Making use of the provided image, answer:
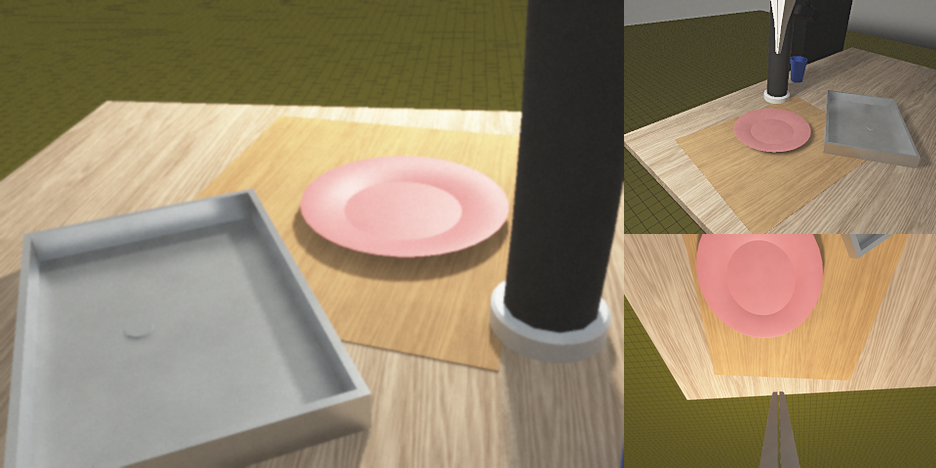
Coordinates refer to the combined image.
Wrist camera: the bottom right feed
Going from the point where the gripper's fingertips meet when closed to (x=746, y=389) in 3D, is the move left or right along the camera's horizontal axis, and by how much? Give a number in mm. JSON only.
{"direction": "left", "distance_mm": 92}

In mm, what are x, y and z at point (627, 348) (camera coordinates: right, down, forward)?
(-1170, -17, 1182)

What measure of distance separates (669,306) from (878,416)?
2.001m

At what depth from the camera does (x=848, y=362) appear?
376mm

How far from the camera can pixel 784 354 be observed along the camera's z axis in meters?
0.364

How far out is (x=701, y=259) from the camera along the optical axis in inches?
9.76

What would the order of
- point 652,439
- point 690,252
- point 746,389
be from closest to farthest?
point 690,252 < point 746,389 < point 652,439

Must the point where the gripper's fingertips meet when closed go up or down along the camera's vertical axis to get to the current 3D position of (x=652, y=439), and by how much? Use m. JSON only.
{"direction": "down", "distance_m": 1.044}

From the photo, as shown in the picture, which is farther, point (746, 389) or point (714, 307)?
point (746, 389)

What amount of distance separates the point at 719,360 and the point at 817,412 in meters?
1.478

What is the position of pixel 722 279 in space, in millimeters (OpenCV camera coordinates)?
(-101, -126, 270)

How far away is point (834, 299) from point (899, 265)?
0.117m

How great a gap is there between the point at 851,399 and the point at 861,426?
0.495m

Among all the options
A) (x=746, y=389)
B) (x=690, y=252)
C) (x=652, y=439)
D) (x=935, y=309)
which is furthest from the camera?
(x=652, y=439)

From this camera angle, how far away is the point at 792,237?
235 millimetres

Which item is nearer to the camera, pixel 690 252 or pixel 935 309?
pixel 690 252

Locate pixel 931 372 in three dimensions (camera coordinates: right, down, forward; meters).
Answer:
(0.390, 0.054, 0.395)

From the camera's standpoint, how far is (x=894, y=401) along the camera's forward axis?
1.507 metres

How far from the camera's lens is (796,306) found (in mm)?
293

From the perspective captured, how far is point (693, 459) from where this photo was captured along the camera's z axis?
2.152m

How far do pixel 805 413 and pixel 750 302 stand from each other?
154.1cm

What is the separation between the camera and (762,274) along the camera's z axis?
269 millimetres

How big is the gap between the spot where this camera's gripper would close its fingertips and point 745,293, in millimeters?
243

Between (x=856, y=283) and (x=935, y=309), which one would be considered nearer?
(x=856, y=283)

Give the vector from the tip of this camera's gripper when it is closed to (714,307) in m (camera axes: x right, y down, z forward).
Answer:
(-0.121, -0.110, 0.197)

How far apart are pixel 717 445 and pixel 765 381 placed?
6.725ft

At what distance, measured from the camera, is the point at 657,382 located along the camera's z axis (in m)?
1.374
